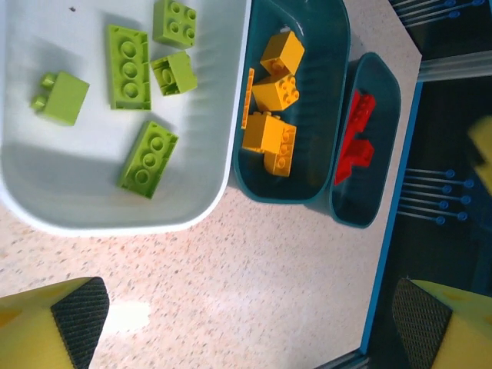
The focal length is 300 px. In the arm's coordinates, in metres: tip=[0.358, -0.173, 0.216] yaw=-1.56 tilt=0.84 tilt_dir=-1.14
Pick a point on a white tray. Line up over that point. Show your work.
White tray: at (115, 219)
Spot straight below the gripper: (69, 198)
Offset right in the picture ≈ 0.017 m
Offset up in the picture ≈ -0.010 m
Picture right, in the arm's axes = (cos(yaw), sin(yaw)) = (cos(-1.56), sin(-1.56)) = (0.011, -1.000)
Picture up, in the arm's axes = (-sin(yaw), cos(yaw)) = (1.000, 0.011)
Move = offset right × picture right + offset up × picture up = 0.017 × (0.011, -1.000) + (-0.010) × (1.000, 0.011) = (-0.010, -0.017) m
New position = tip + move = (0.358, -0.173) + (-0.010, -0.017) = (0.348, -0.190) m
Length of the move = √((-0.010)² + (-0.017)²) = 0.01972 m
Lined up to begin with (within 0.02 m)? 0.01972 < 0.02, so yes
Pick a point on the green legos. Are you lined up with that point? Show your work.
Green legos: at (129, 65)
Spot straight below the gripper: (69, 198)
Offset right in the picture ≈ 0.049 m
Offset up in the picture ≈ 0.105 m
Picture right, in the arm's axes = (cos(yaw), sin(yaw)) = (cos(-1.56), sin(-1.56)) = (0.011, -1.000)
Picture up, in the arm's axes = (-sin(yaw), cos(yaw)) = (1.000, 0.011)
Move = offset right × picture right + offset up × picture up = 0.049 × (0.011, -1.000) + 0.105 × (1.000, 0.011) = (0.106, -0.048) m
New position = tip + move = (0.358, -0.173) + (0.106, -0.048) = (0.464, -0.221) m
Length of the move = √(0.106² + (-0.048)²) = 0.116 m
Lined up (within 0.02 m)? 0.116 ≥ 0.02, so no
